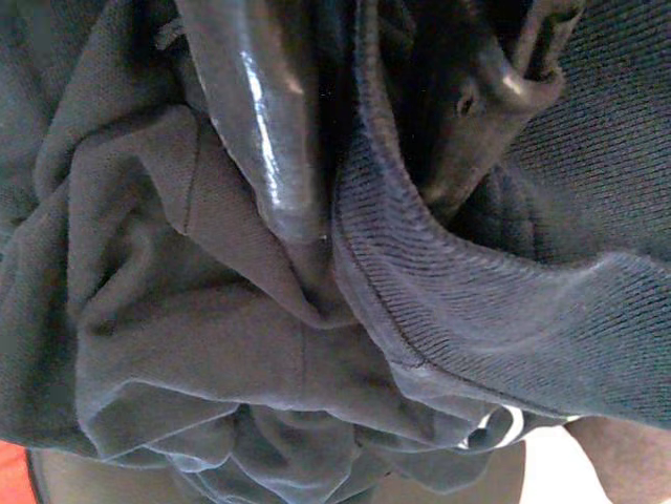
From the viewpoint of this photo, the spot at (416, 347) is 8.5 cm away.
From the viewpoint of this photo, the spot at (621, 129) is 7.2 cm away.
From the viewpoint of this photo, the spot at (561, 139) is 7.3 cm away.
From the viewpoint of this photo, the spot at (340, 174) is 6.5 cm away.
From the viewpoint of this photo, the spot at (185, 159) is 9.6 cm away.
